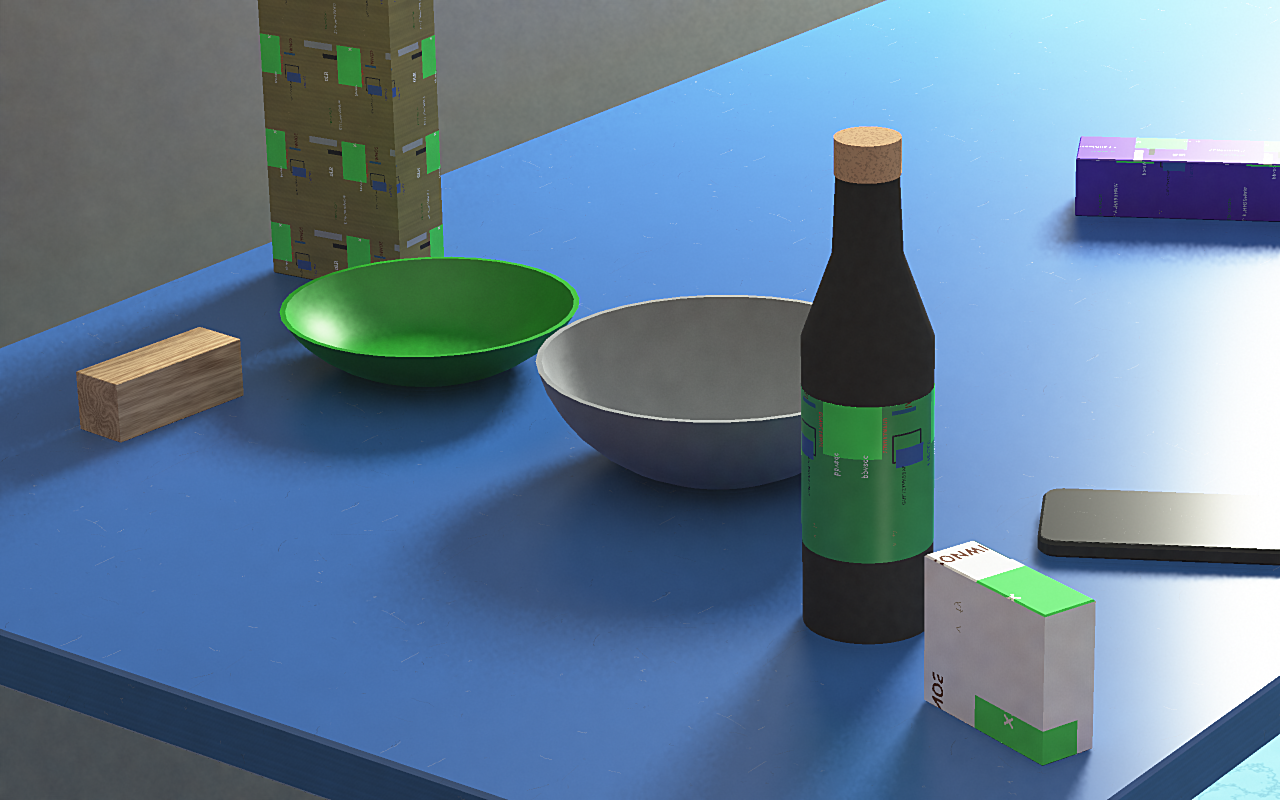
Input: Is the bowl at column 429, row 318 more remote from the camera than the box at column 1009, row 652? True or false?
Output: True.
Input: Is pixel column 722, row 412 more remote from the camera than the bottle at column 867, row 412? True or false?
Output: True.
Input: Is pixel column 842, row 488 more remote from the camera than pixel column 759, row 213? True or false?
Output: False.
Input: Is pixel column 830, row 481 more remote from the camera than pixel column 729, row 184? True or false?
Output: False.
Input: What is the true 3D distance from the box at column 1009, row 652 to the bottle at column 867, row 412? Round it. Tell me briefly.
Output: About 14 cm apart.
